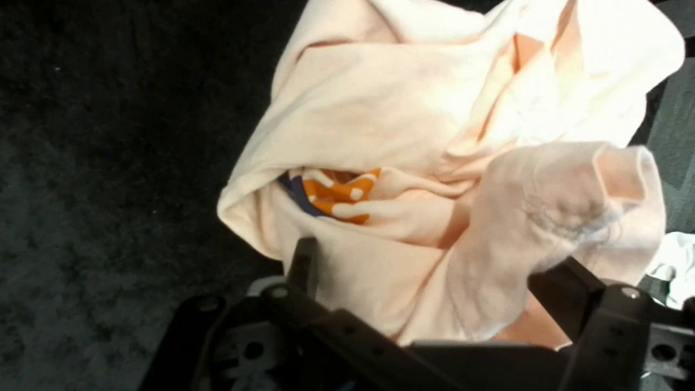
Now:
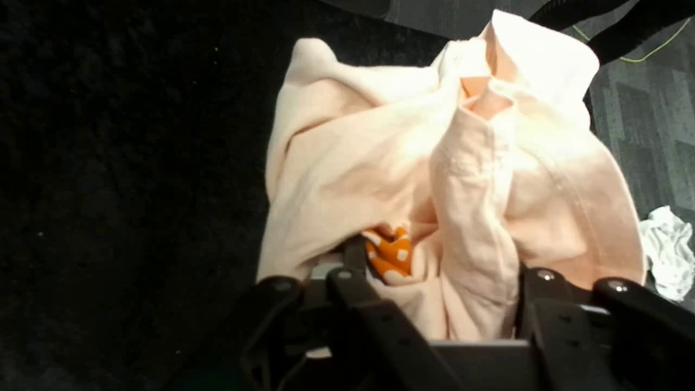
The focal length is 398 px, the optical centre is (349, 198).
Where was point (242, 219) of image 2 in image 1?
[243, 112]
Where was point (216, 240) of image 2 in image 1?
[214, 125]
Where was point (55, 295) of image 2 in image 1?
[61, 128]
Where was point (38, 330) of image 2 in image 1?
[42, 154]
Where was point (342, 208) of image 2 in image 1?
[323, 137]
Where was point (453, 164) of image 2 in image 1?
moved
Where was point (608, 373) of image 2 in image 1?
on the gripper
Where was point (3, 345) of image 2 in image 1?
[12, 156]
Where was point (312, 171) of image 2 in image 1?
[307, 90]
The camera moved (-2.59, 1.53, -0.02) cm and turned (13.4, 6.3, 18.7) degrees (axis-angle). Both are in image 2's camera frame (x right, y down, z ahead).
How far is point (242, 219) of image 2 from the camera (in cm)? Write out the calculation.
Match in image 1: (243, 112)
Lens distortion: small
Without the rotation = (243, 112) rotated by (-13.4, -6.3, -18.7) degrees = (189, 250)
Shift in x = 189 - 242 = -53 px
Pixels from centre = 189 - 349 = -160 px
Depth = (focal length * move right - pixels from centre * move ahead) / shift = (398 * (-2.59) - (-160) * (-0.02)) / (-53) = (-1030.82 - 3.2) / (-53) = -1034.02 / (-53) = 19.5 cm
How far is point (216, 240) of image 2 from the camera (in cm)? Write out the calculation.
Match in image 1: (214, 125)
Lens distortion: small
Without the rotation = (214, 125) rotated by (-13.4, -6.3, -18.7) degrees = (162, 273)
Shift in x = 162 - 216 = -54 px
Pixels from centre = 162 - 349 = -187 px
Depth = (focal length * move right - pixels from centre * move ahead) / shift = (398 * (-2.59) - (-187) * (-0.02)) / (-54) = (-1030.82 - 3.74) / (-54) = -1034.56 / (-54) = 19.2 cm
